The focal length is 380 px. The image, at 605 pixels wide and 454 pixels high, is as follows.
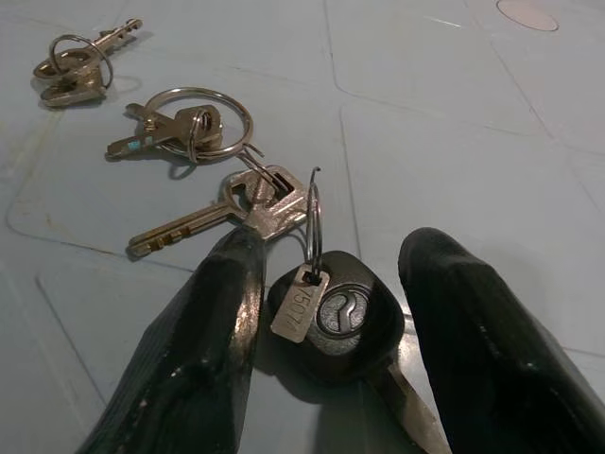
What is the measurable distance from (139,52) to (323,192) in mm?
103

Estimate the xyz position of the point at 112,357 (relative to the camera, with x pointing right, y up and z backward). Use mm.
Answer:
(-45, -33, -91)

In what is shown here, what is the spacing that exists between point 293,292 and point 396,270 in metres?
0.039

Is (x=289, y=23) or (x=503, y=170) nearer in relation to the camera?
(x=503, y=170)

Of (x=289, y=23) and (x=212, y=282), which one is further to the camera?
(x=289, y=23)

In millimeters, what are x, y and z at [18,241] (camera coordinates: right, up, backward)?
(-78, -7, -105)

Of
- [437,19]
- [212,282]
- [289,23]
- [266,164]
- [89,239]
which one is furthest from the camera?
[437,19]

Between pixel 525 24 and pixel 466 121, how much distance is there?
0.153 metres

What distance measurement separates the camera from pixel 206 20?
193mm

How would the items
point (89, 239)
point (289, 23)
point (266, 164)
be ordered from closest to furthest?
point (89, 239) → point (266, 164) → point (289, 23)

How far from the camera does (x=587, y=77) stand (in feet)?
0.782

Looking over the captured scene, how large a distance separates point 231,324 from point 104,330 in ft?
0.148

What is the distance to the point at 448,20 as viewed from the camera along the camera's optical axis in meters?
0.253

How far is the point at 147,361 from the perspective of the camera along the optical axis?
6.2 cm

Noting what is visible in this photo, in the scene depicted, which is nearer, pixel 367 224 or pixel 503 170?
pixel 367 224

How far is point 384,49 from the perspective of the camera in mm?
210

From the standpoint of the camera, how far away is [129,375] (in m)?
0.063

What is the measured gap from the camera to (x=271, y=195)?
0.422 ft

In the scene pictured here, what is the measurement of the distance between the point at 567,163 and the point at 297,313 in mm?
157

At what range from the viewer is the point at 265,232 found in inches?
4.60

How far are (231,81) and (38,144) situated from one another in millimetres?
77

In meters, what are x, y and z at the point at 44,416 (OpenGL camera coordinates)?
(-0.055, -0.042, -0.081)

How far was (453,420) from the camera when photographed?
8.0 centimetres
